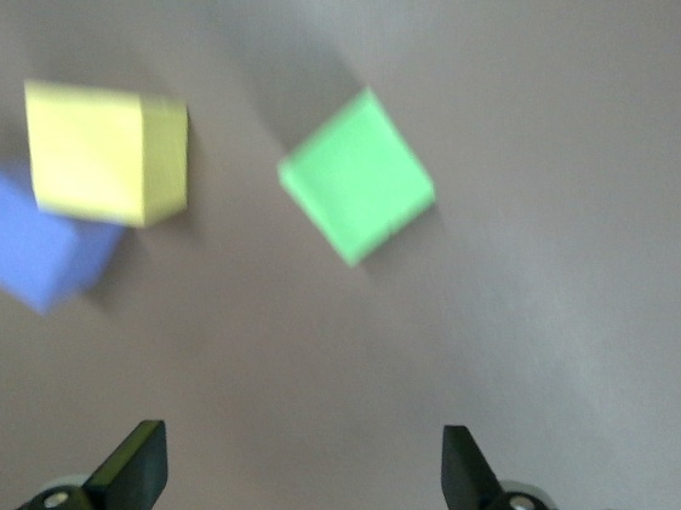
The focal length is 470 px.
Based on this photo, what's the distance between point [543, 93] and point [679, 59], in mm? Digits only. 74
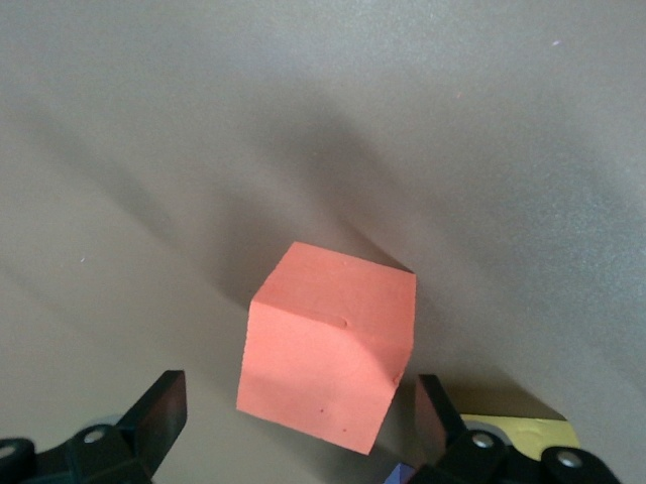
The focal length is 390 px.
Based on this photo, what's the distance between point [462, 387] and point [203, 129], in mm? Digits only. 191
